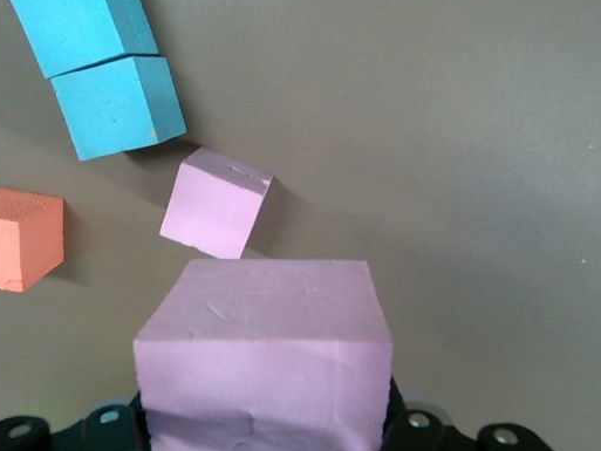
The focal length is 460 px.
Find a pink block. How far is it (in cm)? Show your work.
Position in the image: (263, 357)
Endpoints: (138, 376), (390, 376)
Span in pixels = 390 - 138 = 252 px
Physical span: about 6.4 cm
Distance = focal length * physical span / span in pixels = 460 * 6.4 / 252 = 11.7 cm
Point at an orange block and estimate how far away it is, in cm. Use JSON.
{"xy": [5, 234], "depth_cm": 34.3}
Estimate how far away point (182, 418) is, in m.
0.117
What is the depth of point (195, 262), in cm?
16.2
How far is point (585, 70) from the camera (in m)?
0.331
